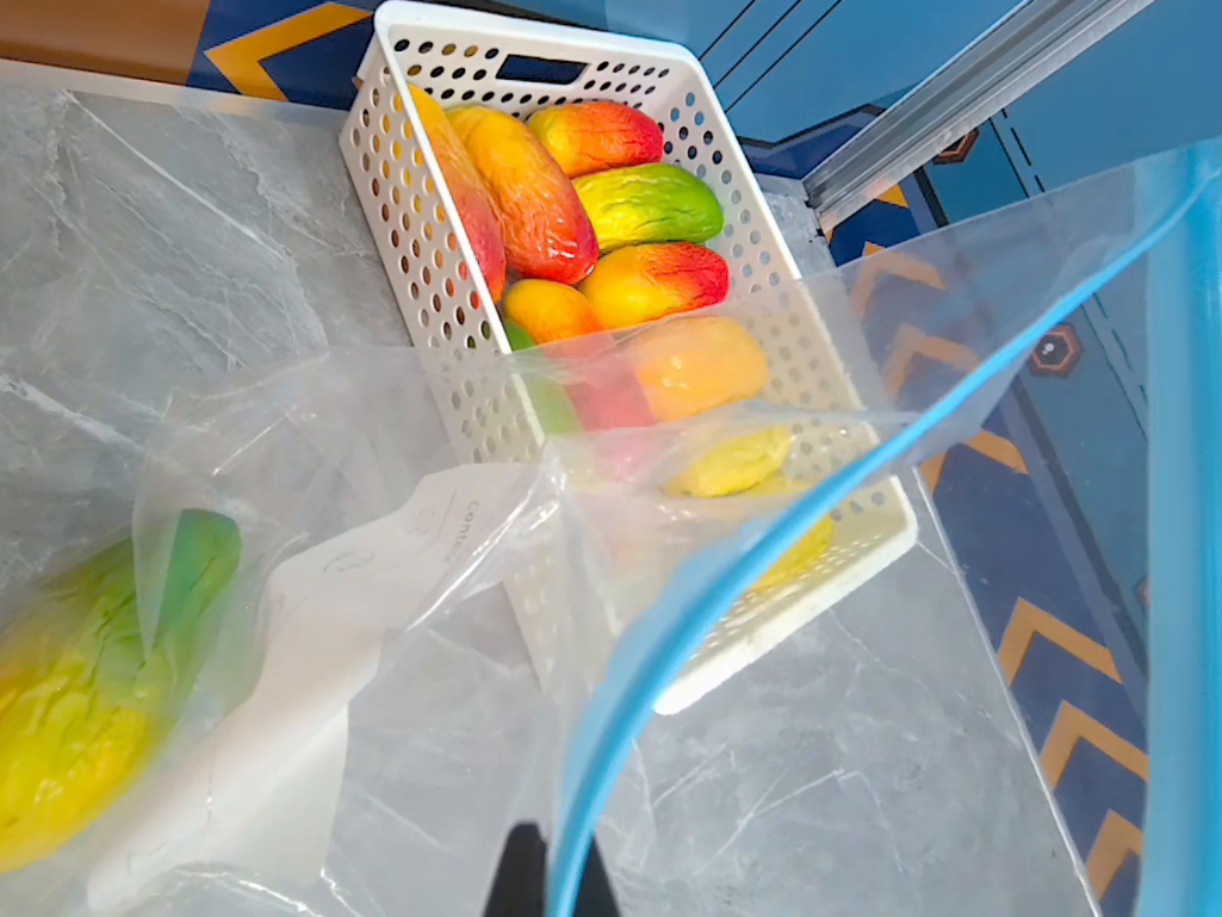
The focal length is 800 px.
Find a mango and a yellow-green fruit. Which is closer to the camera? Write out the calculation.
Mango: at (527, 187), depth ≈ 45.7 cm
Yellow-green fruit: at (59, 713), depth ≈ 24.5 cm
Depths: 24.5 < 45.7
Closer to the camera: yellow-green fruit
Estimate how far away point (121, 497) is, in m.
0.33
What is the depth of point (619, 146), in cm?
51.8
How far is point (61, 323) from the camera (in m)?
0.34
